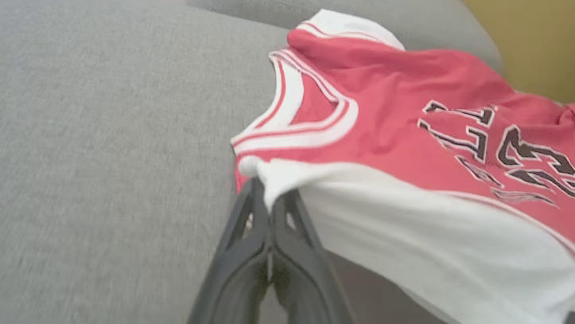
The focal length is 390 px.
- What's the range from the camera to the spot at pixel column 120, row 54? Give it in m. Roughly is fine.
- Roughly 0.29 m.
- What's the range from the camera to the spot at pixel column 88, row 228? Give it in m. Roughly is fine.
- Roughly 0.19 m.
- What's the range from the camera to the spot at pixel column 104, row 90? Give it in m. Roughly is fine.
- Roughly 0.26 m.
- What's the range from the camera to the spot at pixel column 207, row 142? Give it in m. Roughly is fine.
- Roughly 0.25 m.
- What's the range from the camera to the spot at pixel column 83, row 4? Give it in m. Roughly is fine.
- Roughly 0.34 m.
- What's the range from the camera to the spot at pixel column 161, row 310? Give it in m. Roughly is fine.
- Roughly 0.17 m.
